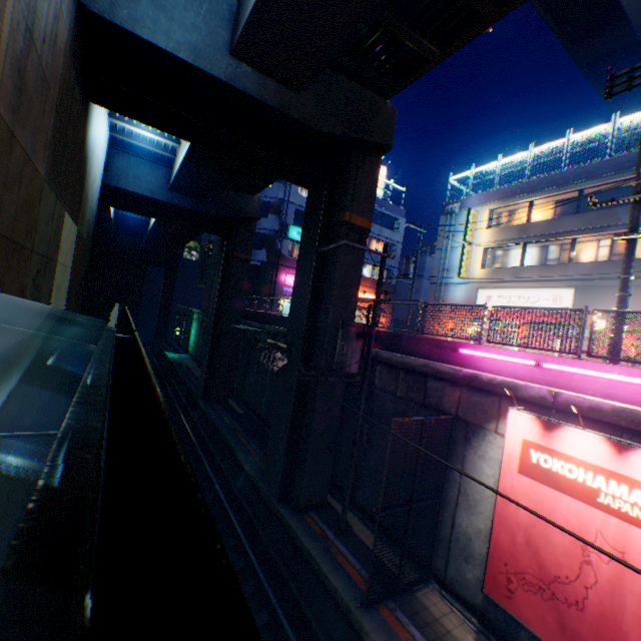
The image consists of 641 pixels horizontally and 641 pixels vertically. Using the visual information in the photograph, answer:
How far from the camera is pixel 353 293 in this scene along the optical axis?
1236 centimetres

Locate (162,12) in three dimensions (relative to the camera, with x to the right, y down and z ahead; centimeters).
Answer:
(-386, -753, 784)

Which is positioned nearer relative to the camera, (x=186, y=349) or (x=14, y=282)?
(x=14, y=282)

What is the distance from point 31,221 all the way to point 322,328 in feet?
27.4

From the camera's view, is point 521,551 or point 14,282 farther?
point 521,551

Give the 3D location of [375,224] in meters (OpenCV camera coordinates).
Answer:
(6.12, -10.72, 35.91)

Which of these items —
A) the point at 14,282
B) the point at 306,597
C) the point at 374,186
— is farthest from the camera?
the point at 374,186

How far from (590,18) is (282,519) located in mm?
37902

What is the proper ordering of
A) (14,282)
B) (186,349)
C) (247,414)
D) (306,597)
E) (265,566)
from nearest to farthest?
(14,282) < (306,597) < (265,566) < (247,414) < (186,349)

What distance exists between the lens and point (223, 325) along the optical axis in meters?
23.5

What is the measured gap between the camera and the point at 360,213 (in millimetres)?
12094

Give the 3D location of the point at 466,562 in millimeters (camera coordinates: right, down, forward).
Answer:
(3922, 6509, 8625)

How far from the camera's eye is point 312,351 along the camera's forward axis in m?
12.2

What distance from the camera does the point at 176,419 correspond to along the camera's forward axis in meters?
22.2

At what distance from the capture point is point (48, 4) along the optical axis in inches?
206

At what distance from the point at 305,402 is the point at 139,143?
55.2 feet

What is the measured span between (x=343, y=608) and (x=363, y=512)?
385 centimetres

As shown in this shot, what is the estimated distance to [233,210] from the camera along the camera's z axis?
889 inches

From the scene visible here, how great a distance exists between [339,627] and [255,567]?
3151mm

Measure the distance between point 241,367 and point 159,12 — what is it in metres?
20.9

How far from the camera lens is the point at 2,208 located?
469cm

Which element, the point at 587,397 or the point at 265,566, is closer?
the point at 587,397

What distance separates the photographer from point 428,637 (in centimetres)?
761
